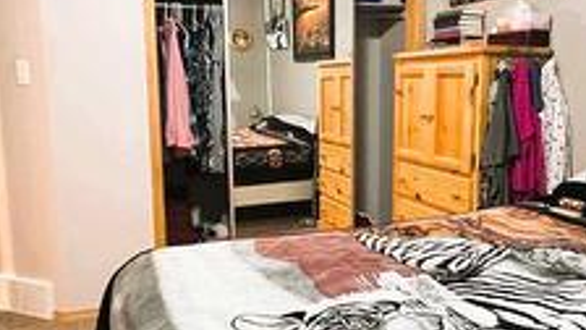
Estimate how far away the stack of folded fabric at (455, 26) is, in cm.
266.8
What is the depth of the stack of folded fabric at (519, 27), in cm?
242.8
